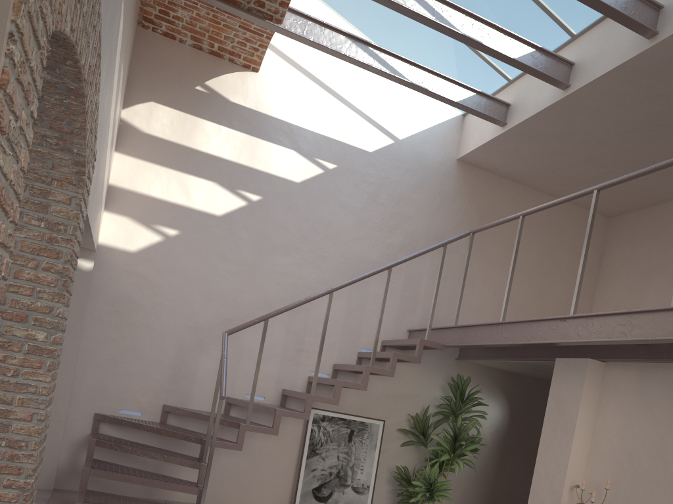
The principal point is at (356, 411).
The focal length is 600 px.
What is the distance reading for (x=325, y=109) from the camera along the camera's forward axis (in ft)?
20.4

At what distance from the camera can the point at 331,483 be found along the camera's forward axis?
643cm

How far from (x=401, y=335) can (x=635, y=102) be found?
121 inches

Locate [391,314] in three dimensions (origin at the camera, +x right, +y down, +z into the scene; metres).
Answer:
(0.39, -1.09, 6.69)

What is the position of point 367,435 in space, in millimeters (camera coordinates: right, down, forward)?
(122, 271, 6579)

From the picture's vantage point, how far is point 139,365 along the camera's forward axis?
18.9 ft

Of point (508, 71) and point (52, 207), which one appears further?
point (508, 71)

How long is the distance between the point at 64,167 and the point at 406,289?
4097 mm

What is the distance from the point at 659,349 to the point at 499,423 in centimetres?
302

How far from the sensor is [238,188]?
235 inches

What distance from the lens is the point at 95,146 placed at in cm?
356

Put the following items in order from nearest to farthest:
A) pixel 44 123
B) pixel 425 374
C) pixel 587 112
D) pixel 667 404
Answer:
pixel 44 123
pixel 667 404
pixel 587 112
pixel 425 374

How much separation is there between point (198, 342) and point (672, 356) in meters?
4.21

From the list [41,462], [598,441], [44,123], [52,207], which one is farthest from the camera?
[598,441]

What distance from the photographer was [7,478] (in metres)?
3.37

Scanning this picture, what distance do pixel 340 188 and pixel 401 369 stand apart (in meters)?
2.07

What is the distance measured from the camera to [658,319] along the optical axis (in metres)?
3.64

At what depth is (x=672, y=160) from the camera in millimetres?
3733

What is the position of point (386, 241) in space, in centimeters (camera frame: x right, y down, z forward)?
(33, -187, 659)

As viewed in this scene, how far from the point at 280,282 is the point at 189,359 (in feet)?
4.06

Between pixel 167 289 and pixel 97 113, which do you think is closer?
pixel 97 113

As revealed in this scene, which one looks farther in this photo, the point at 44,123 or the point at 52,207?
the point at 52,207

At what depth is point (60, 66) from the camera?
8.09 feet
